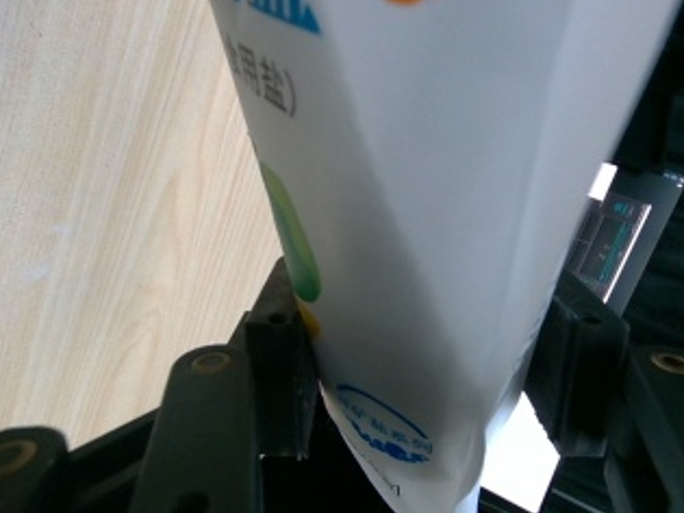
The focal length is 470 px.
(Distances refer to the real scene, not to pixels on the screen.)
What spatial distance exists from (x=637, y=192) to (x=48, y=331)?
163.7cm

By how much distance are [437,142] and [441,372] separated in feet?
0.120

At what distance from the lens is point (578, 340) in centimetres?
7.3

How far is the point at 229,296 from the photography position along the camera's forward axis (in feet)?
1.087

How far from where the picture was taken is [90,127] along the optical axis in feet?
0.609

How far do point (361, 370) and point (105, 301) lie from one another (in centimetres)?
18.7

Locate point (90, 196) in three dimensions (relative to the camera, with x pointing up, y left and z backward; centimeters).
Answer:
(2.4, 10.2, -19.8)

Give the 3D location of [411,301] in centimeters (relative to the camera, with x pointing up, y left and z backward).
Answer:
(-0.6, -1.0, -6.4)

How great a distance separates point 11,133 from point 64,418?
14.0cm

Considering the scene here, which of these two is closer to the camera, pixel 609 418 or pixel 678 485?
pixel 678 485

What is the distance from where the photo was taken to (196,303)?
0.298 meters

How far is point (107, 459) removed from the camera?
0.066 meters

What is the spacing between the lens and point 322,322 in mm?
78

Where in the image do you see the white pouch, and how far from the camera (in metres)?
[433,157], 0.051 metres

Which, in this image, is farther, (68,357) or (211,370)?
(68,357)

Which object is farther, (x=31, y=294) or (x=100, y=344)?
(x=100, y=344)

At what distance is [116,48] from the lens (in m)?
0.182

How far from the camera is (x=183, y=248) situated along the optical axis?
26.5 centimetres
